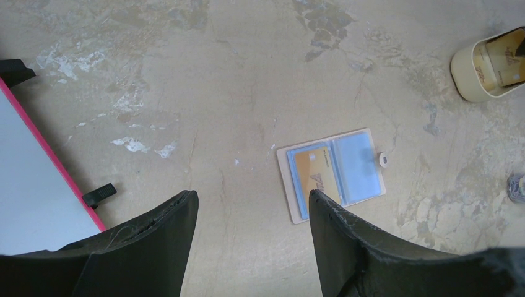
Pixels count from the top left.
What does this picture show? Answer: A gripper's dark fingers point at a worn grey surface holding a small hinged case with blue and tan panels, with a white board with a pink edge at the left and a cream container at the upper right.
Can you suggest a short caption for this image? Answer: Gripper above a small hinged case
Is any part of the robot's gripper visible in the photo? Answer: Yes, two dark fingers
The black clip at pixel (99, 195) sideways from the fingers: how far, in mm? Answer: left: 162 mm
